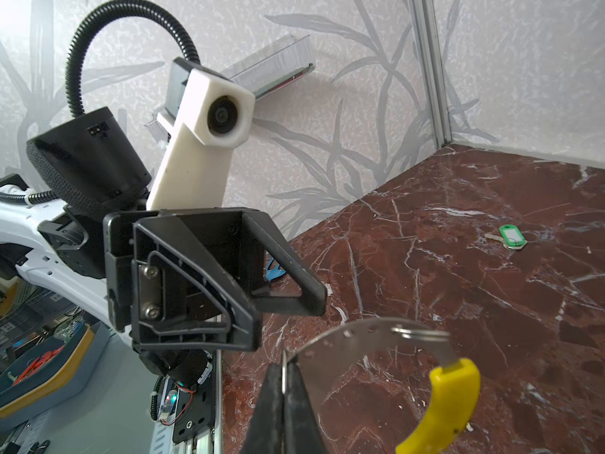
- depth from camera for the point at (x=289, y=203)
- about 735 mm
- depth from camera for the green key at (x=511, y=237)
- about 421 mm
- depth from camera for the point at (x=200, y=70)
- about 127 mm
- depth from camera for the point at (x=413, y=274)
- about 444 mm
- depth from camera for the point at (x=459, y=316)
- about 362 mm
